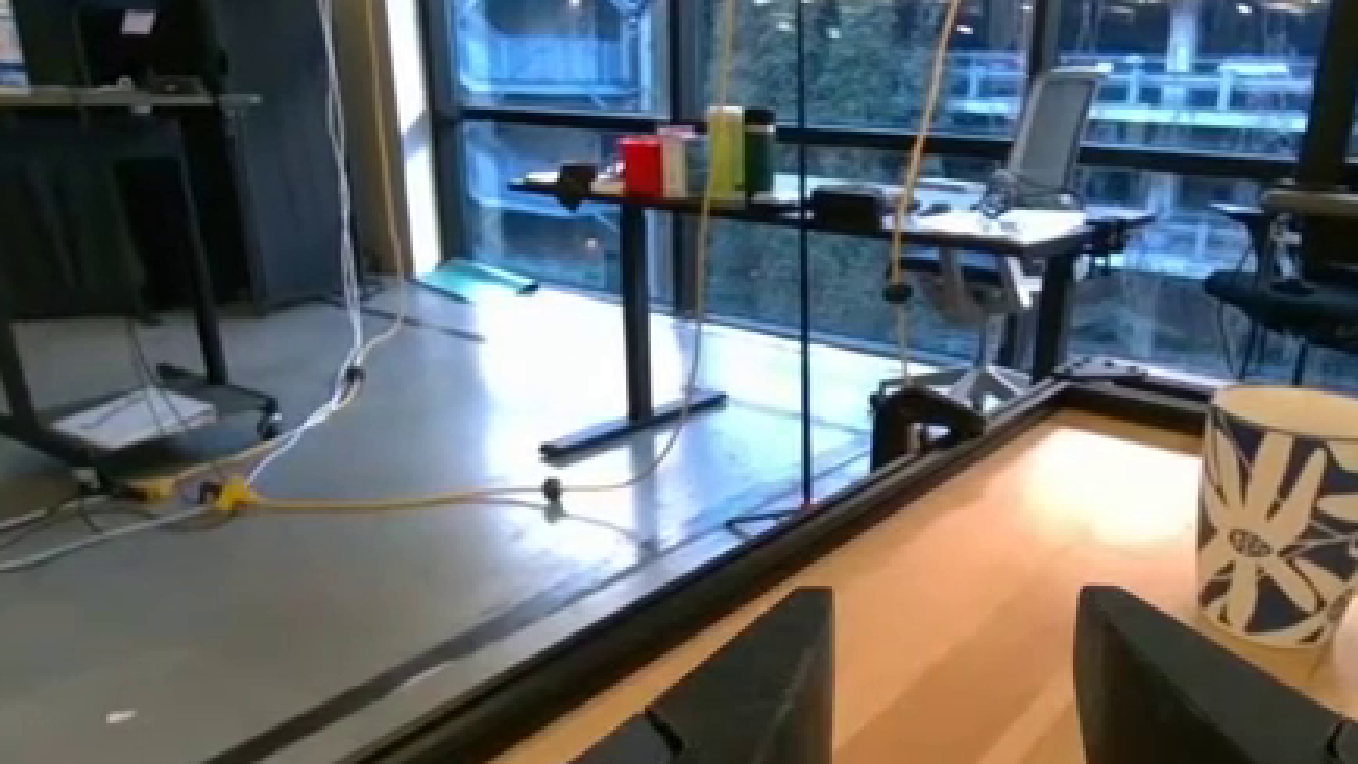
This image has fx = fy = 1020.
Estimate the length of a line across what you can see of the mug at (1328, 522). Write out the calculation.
True size ≈ 11.7 cm
Endpoints: (1315, 644), (1342, 398)
Size in pixels = √((1342 − 1315)² + (644 − 398)²) = 247 px
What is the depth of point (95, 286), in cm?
356.5
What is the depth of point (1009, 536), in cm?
59.1
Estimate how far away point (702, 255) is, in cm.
336.1
